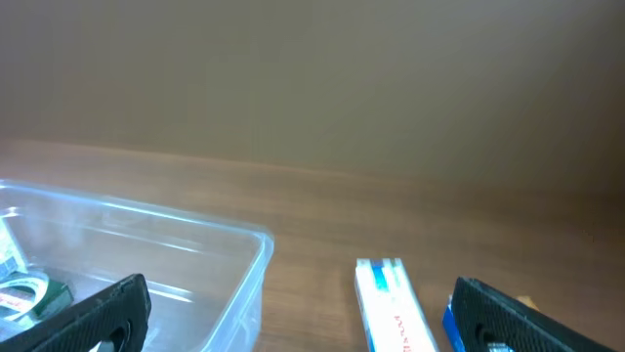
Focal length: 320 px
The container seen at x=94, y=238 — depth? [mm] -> Around 336 mm
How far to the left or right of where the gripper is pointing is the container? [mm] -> Left: 232 mm
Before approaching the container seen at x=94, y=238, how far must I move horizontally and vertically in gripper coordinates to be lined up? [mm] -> Left: 232 mm, down: 130 mm
